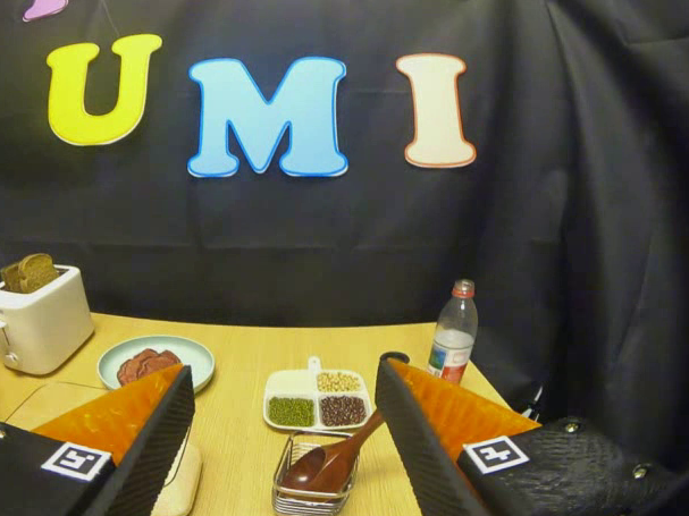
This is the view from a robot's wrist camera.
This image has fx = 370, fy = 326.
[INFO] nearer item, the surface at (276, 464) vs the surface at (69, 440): the surface at (69, 440)
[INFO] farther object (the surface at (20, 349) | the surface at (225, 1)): the surface at (225, 1)
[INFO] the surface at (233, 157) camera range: 73.8 centimetres
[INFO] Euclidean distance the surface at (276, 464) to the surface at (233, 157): 67.2 centimetres
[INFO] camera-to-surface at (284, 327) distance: 84.7 centimetres
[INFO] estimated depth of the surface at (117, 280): 75.6 centimetres
